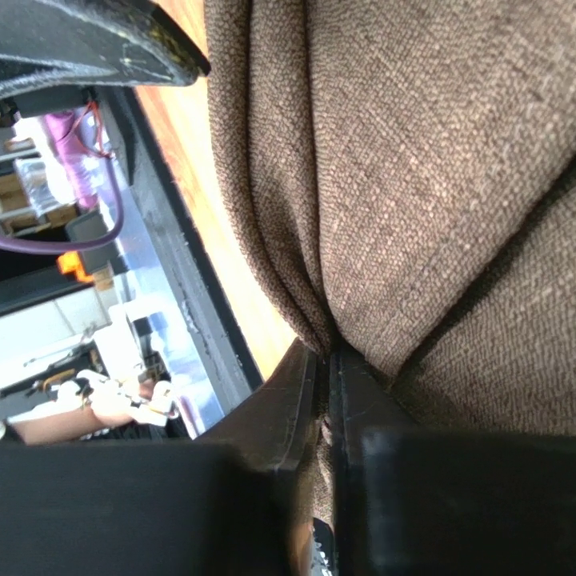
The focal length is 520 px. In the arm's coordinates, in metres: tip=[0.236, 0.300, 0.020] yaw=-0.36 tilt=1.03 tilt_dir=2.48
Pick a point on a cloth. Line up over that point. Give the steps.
Cloth: at (530, 174)
Where the gripper would land: (321, 345)
Gap right in the image ≈ 0.056 m
Gap up in the image ≈ 0.073 m
Image right, in the arm's axes = (cos(yaw), sin(yaw)) = (cos(-0.36), sin(-0.36)) = (0.936, -0.352)
Image up, in the arm's axes = (-sin(yaw), cos(yaw)) = (0.352, 0.936)
Move = gap right * image right + gap up * image up = 0.056 * (0.936, -0.352) + 0.073 * (0.352, 0.936) = (0.078, 0.049) m
Goal = tip + move = (0.236, 0.300) + (0.078, 0.049) = (0.314, 0.349) m
Distance to move = sqrt(0.078^2 + 0.049^2) = 0.092 m
Lined up before moving (within 0.02 m)? 0.092 >= 0.02, so no
